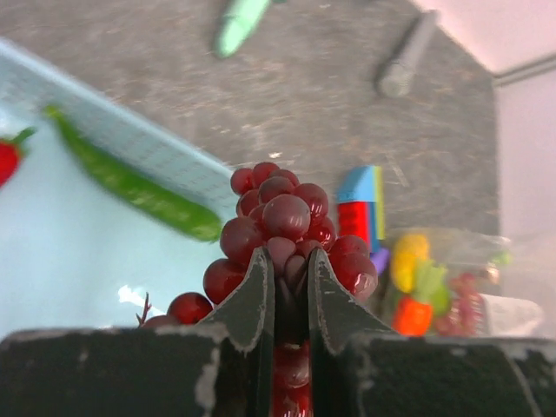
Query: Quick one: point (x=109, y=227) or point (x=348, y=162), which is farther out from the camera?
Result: point (x=348, y=162)
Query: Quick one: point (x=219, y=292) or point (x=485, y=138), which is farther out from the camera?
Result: point (x=485, y=138)
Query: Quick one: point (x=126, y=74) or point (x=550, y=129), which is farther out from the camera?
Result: point (x=550, y=129)
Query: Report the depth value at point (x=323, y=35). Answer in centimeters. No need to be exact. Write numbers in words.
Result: forty-nine centimetres
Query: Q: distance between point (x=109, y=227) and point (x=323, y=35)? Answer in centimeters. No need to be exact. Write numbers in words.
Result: thirty-six centimetres
